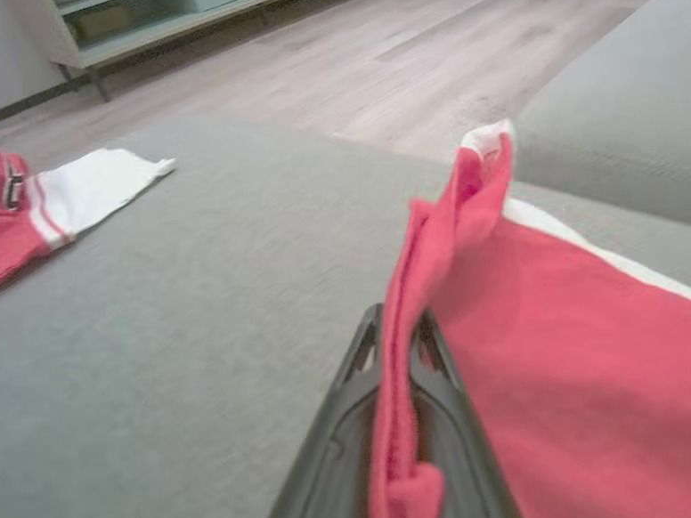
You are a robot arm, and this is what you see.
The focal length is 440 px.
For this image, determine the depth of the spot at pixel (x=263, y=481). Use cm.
Approximately 18 centimeters
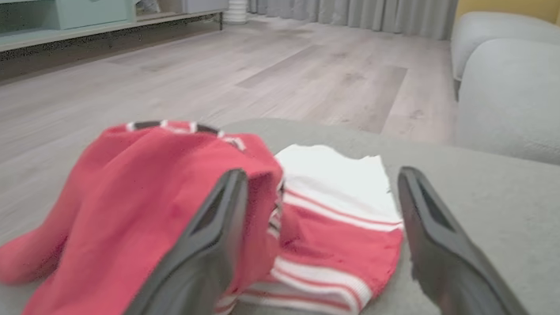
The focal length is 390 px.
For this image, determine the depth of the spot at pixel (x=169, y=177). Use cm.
Approximately 20 centimeters
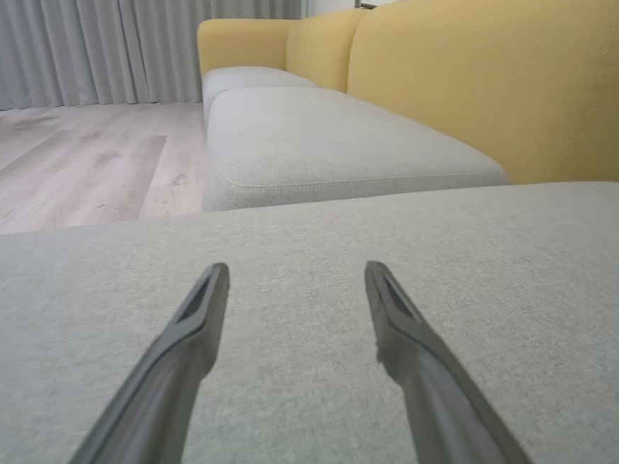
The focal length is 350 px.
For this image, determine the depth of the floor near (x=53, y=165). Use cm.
Approximately 160 centimeters
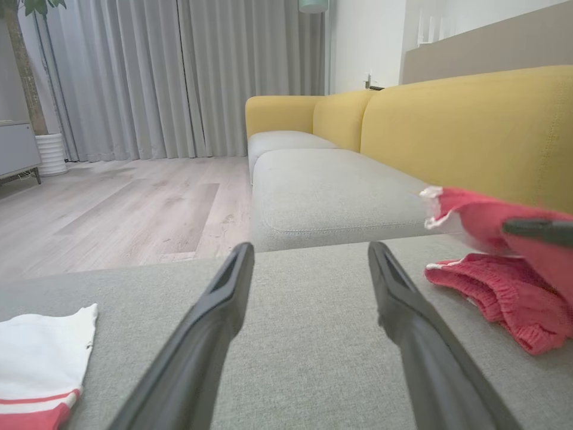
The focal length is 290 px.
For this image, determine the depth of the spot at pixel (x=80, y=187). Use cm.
Approximately 233 centimeters
